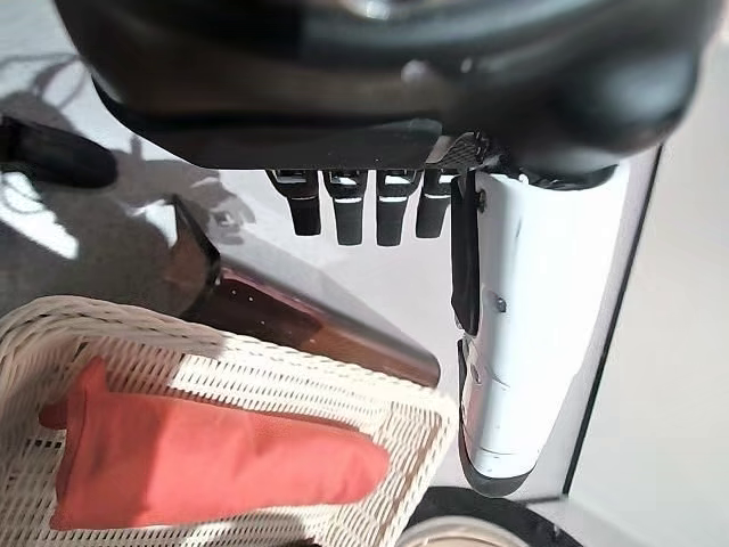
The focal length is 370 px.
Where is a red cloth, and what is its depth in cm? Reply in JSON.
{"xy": [150, 460], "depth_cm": 21.7}
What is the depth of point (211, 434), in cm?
24.7
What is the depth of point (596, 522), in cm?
126.1
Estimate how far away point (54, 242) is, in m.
0.482
